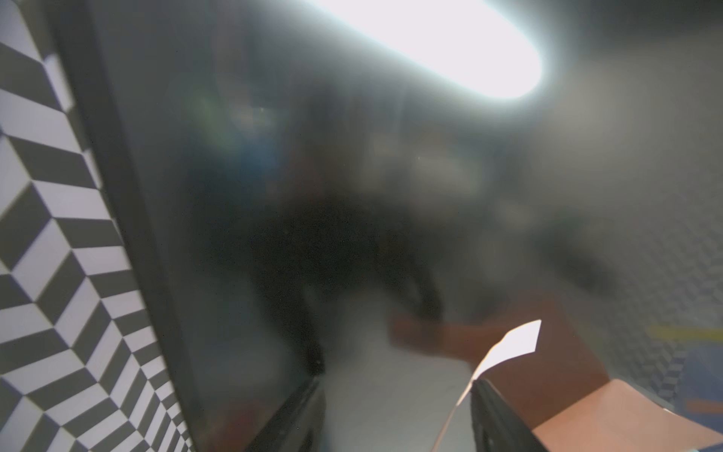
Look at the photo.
Question: Tell me the distance between the camera and pixel (x=150, y=157).
(A) 4.0 cm
(B) 6.2 cm
Answer: B

Question: How far do you reckon pixel (x=303, y=228) is from pixel (x=150, y=157)?
(A) 2.9 cm
(B) 2.0 cm
(C) 4.1 cm
Answer: C

Question: Please tell me the depth of pixel (x=304, y=197) as seen from the camera.
(A) 3.8 cm
(B) 7.7 cm
(C) 15.5 cm
Answer: B

